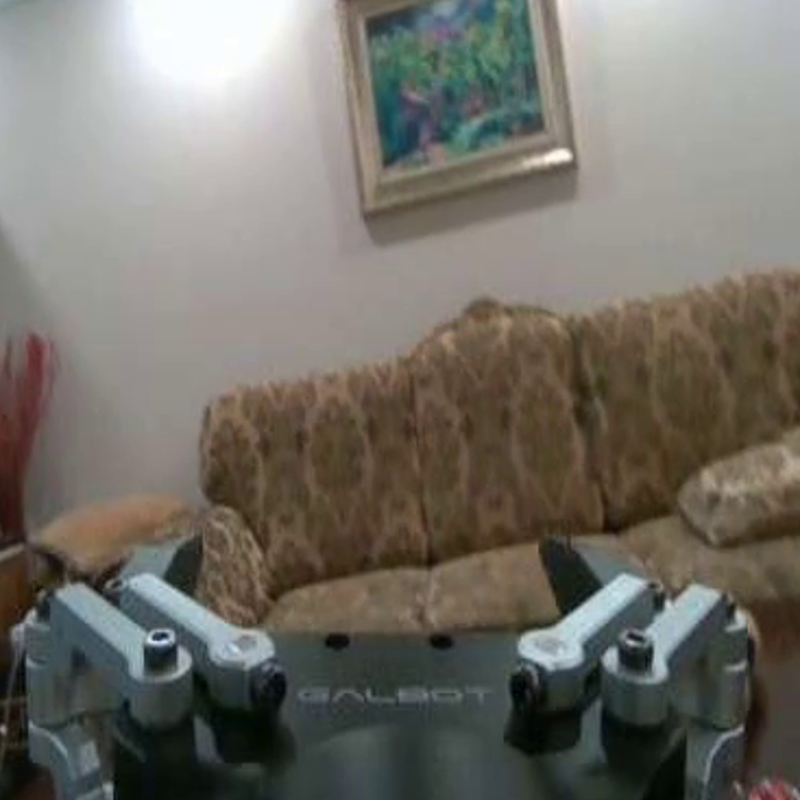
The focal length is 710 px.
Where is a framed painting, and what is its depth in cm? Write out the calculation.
Pixel: (456, 73)
Endpoints: (347, 95), (560, 58)
Size in the image = √((560 − 347)² + (95 − 58)²) = 216 px
Real size ≈ 78.5 cm
Distance from the camera = focal length × real size ÷ size in the image = 710 × 78.5 ÷ 216 = 258.0 cm
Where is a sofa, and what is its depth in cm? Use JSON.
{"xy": [548, 419], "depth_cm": 223.1}
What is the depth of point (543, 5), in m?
2.573
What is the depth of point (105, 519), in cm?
233.2
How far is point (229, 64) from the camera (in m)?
2.783
